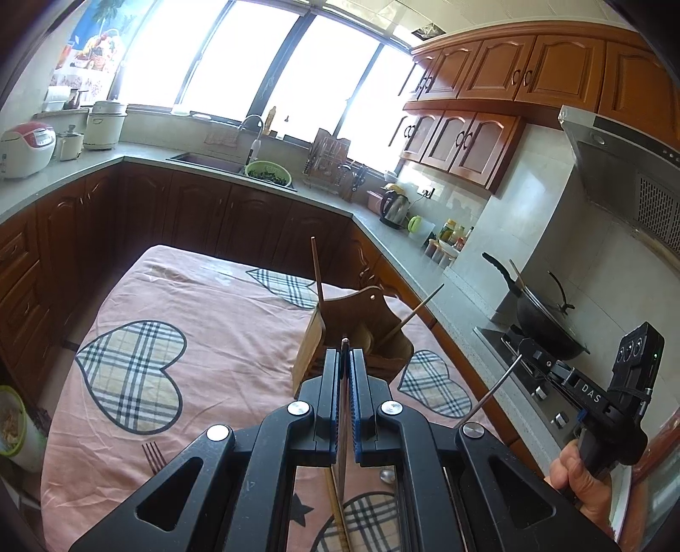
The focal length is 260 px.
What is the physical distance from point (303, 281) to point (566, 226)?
108.0cm

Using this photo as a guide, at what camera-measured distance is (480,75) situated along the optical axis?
3.377 ft

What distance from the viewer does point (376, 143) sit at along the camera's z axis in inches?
80.41

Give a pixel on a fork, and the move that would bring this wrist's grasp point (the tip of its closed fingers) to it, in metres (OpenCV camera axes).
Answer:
(154, 457), offset (-0.221, 0.169, 0.086)

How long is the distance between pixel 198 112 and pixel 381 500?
2.309 m

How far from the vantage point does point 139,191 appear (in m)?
1.197

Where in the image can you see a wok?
[540,323]

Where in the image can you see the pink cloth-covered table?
[204,297]

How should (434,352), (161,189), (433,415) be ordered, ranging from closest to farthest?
(433,415)
(434,352)
(161,189)

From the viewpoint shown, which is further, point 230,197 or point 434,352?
point 230,197

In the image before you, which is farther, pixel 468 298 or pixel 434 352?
pixel 468 298

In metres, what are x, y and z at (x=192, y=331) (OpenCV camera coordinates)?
(-0.258, 0.078, 0.421)

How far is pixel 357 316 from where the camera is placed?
421 mm

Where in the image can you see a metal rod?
(495, 389)

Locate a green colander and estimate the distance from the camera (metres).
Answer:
(269, 173), 1.621 metres

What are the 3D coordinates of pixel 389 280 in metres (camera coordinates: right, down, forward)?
(0.238, -0.033, 1.279)

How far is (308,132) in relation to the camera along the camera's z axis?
1.861 m

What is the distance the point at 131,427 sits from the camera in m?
0.229

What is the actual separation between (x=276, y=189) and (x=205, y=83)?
3.836ft

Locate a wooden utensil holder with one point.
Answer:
(353, 336)

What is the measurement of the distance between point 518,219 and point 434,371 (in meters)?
0.835

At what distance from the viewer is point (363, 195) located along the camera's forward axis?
6.923ft

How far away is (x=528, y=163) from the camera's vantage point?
0.890 metres
